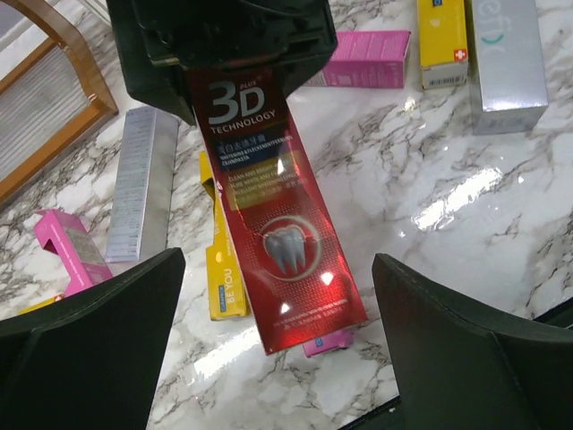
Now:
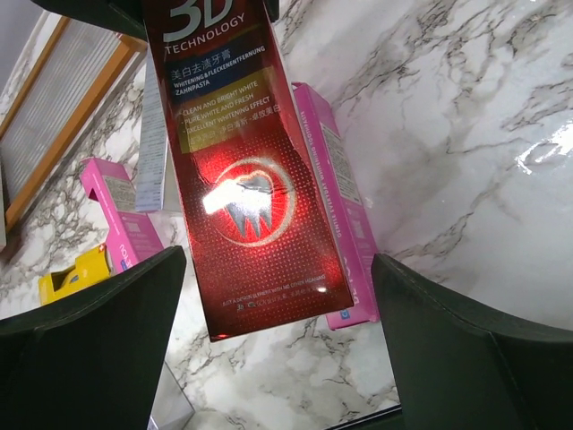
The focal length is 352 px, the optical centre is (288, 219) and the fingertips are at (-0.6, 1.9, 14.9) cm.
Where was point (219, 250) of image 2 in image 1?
[267, 284]
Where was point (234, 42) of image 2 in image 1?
[267, 130]
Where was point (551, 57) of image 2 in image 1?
[445, 162]
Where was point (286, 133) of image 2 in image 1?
[312, 199]
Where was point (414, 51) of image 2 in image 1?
[357, 147]
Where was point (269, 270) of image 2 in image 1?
[306, 298]
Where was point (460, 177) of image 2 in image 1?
[394, 238]
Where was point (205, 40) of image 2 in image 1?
[243, 126]
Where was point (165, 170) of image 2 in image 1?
[142, 225]
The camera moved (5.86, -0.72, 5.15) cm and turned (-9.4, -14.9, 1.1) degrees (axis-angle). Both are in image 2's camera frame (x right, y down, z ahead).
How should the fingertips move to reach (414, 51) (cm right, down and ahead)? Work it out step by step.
Same point in image 1: (357, 147)
Lens distortion: small
With the camera's turn undone = (357, 147) rotated by (9.4, 14.9, -1.1) degrees = (464, 71)
Parallax in x = 464 - 414 = 50 px
Pixels from centre = 464 - 288 = 176 px
Depth = (focal length × move right - pixels from centre × move ahead) / parallax = (352 × 5.86 - 176 × 5.15) / 50 = (2062.72 - 906.4) / 50 = 1156.32 / 50 = 23.1 cm
Right of the camera = (x - centre x) × depth / focal length = (414 - 288) × 23.1 / 352 = 8.3 cm
Down from the camera = (y - centre y) × depth / focal length = (51 - 219) × 23.1 / 352 = -11.0 cm
Offset = (right, down, depth) - fingertips = (8.3, -11.0, 23.1) - (-0.6, 1.9, 14.9) = (8.9, -12.9, 8.2) cm
Between the fingers? no
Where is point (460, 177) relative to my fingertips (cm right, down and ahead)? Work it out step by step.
Same point in image 1: (394, 238)
Lens distortion: small
With the camera's turn undone = (394, 238) rotated by (9.4, 14.9, -1.1) degrees = (506, 175)
Parallax in x = 506 - 460 = 46 px
Pixels from centre = 506 - 288 = 218 px
Depth = (focal length × move right - pixels from centre × move ahead) / parallax = (352 × 5.86 - 218 × 5.15) / 46 = (2062.72 - 1122.7) / 46 = 940.02 / 46 = 20.4 cm
Right of the camera = (x - centre x) × depth / focal length = (460 - 288) × 20.4 / 352 = 10.0 cm
Down from the camera = (y - centre y) × depth / focal length = (177 - 219) × 20.4 / 352 = -2.4 cm
Offset = (right, down, depth) - fingertips = (10.0, -2.4, 20.4) - (-0.6, 1.9, 14.9) = (10.6, -4.3, 5.5) cm
Between the fingers? no
